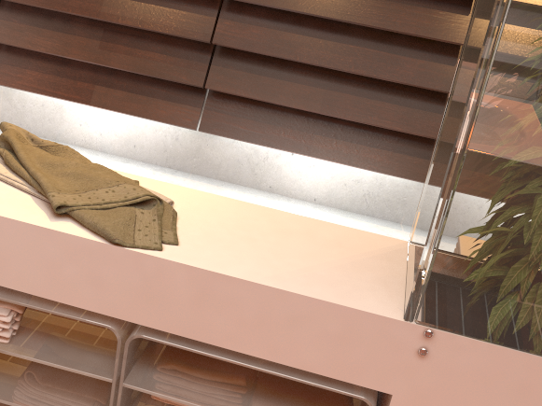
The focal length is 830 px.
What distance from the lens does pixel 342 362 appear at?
4.94 feet

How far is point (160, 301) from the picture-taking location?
5.02ft

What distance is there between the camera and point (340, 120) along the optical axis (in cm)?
345

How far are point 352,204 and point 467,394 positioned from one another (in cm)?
221

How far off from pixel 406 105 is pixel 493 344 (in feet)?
6.61

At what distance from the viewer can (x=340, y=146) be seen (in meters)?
3.44

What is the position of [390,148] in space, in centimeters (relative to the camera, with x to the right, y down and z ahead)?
(48, -22, 342)

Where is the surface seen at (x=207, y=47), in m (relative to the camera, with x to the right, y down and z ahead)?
(-0.26, -0.65, 3.44)

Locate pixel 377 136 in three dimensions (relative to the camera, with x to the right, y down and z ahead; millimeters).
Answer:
(432, -271, 3435)

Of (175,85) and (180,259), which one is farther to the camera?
(175,85)

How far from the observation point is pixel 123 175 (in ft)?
5.96

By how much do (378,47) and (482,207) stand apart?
2.04 meters

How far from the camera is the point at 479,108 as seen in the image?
1.30 m

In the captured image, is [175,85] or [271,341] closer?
[271,341]

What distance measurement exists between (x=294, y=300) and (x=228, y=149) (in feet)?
7.40

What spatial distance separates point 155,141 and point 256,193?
520 millimetres

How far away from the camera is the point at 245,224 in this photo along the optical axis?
1701 millimetres

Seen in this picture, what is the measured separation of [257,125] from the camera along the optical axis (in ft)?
11.4

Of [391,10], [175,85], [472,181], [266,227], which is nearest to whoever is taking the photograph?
[472,181]

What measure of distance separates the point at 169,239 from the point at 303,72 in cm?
196

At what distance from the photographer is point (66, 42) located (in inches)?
137

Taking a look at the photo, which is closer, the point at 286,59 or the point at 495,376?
the point at 495,376

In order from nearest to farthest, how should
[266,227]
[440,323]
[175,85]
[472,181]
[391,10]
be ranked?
1. [472,181]
2. [440,323]
3. [266,227]
4. [391,10]
5. [175,85]
